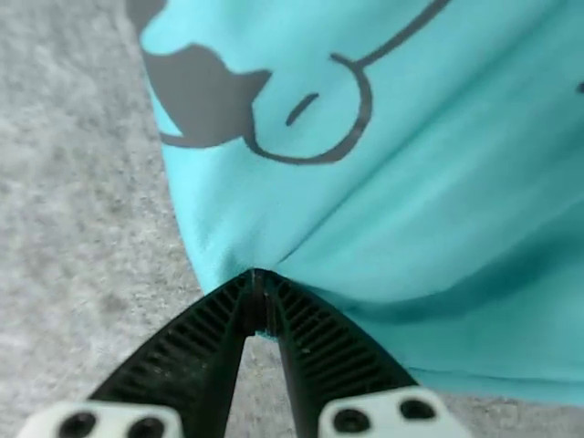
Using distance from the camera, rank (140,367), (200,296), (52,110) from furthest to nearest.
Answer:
(200,296) > (52,110) > (140,367)

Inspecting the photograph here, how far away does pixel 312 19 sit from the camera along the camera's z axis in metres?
0.10

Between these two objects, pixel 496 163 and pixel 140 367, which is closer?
pixel 140 367

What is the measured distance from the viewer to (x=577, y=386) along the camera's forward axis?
12.6cm

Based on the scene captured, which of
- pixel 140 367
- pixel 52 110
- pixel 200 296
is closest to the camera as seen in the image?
pixel 140 367

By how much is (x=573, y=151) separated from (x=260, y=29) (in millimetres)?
89

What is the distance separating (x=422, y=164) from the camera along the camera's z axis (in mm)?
114

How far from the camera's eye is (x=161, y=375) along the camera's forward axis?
8.6 centimetres

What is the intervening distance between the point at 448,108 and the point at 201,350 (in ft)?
0.28

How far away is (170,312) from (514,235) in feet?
0.37

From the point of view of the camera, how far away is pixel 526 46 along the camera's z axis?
10.4cm

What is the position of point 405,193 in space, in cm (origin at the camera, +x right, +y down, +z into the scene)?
(3.5, -0.5, 11.7)

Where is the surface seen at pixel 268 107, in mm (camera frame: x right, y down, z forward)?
(-3, -28, 109)

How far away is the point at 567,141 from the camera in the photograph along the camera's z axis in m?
0.11

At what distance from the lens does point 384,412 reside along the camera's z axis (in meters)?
0.07

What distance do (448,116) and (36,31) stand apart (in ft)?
0.35

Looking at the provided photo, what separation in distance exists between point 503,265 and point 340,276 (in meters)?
0.05

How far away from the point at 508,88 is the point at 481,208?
32mm

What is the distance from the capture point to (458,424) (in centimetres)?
7.2

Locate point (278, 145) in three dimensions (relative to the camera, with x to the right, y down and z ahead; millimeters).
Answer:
(-1, -19, 114)

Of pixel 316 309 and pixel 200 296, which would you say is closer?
pixel 316 309

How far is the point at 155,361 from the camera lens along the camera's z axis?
0.293ft
